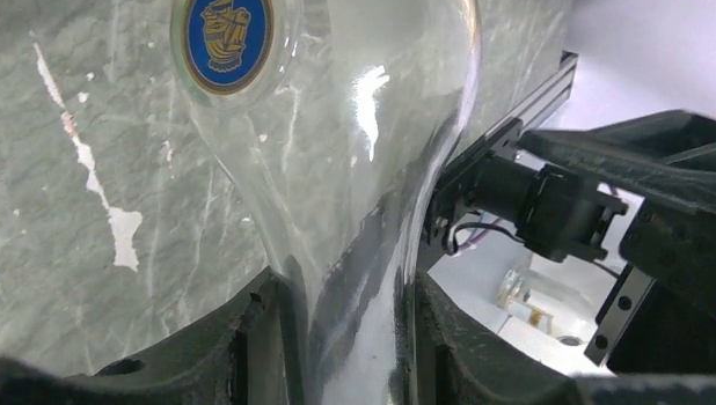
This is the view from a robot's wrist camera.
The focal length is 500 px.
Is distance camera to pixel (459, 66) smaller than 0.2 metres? Yes.
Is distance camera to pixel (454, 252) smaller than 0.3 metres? No.
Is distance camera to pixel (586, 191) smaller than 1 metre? Yes.
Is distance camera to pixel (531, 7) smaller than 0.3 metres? No.
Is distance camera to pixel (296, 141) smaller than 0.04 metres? No.
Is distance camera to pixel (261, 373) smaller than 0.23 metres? Yes.
